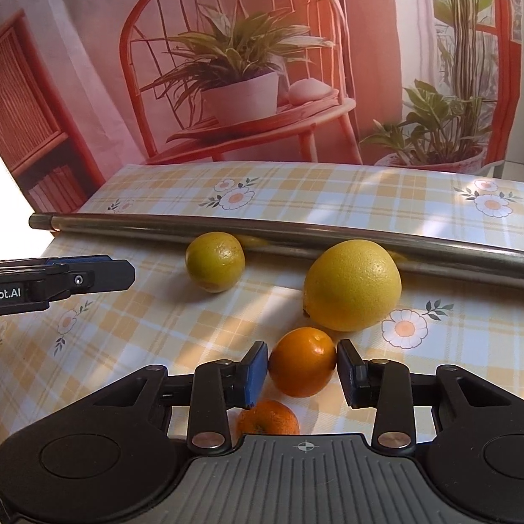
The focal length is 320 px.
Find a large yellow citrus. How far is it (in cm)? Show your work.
Location: (353, 284)
Edge pixels: (304, 285), (401, 285)
Size in pixels = 401 - 304 = 97 px
Real size ≈ 5.8 cm
Depth = focal length · real size / size in pixels = 320 · 5.8 / 97 = 19.1 cm
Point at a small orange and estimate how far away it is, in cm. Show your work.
Location: (301, 366)
Edge pixels: (286, 394), (319, 329)
Size in pixels = √((319 - 286)² + (394 - 329)²) = 73 px
Real size ≈ 3.2 cm
Depth = focal length · real size / size in pixels = 320 · 3.2 / 73 = 14.0 cm
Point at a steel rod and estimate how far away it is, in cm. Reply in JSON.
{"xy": [491, 265], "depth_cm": 18.7}
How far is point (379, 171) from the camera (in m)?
0.326
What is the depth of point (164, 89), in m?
0.447
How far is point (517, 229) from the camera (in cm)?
23.2
